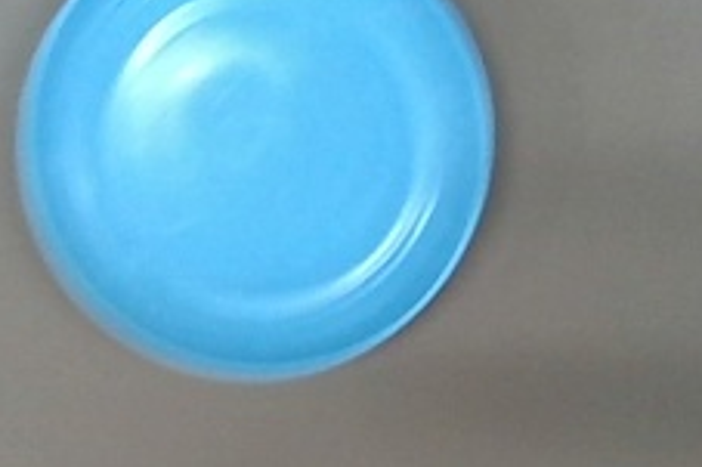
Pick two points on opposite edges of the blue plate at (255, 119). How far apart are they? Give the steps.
Physical size ≈ 20.1 cm
Edges: (20, 142), (490, 142)
Size in pixels = 490 − 20 = 470 px
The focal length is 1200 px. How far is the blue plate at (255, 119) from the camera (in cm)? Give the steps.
Depth = focal length × physical size / size in pixels = 1200 × 20.1 / 470 = 51.3 cm
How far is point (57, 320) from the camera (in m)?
0.552
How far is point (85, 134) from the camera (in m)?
0.525
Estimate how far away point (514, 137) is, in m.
0.532
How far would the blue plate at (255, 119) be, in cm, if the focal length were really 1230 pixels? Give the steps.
Depth = focal length × physical size / size in pixels = 1230 × 20.1 / 470 = 52.6 cm
